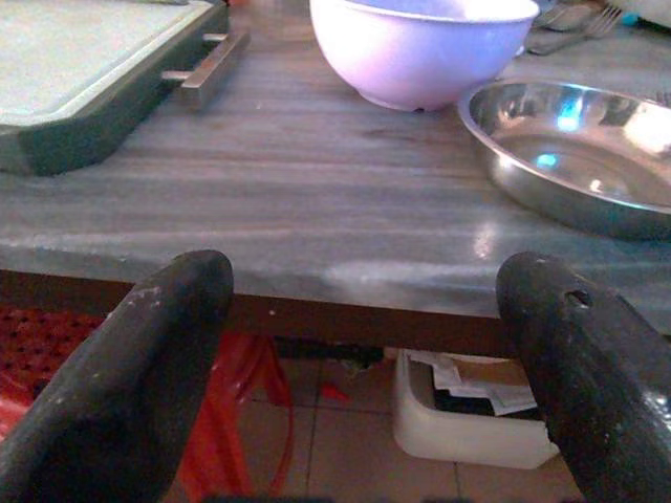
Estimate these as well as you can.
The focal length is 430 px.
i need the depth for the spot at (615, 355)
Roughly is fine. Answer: 6 centimetres
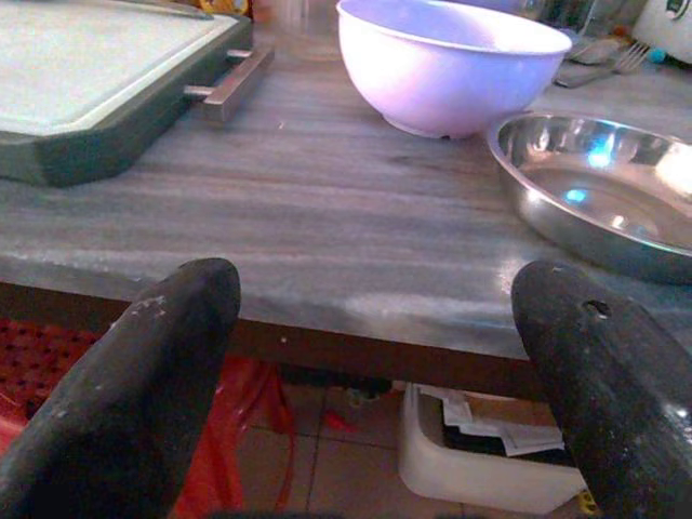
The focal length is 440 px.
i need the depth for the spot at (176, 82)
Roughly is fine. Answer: 25 centimetres
